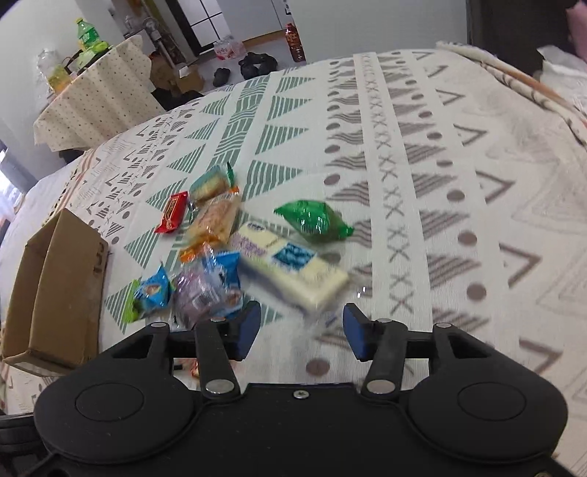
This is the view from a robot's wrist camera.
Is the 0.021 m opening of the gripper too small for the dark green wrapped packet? yes
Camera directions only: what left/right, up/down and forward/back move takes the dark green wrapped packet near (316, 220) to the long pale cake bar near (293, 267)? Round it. left 0.02 m, down 0.04 m, back 0.01 m
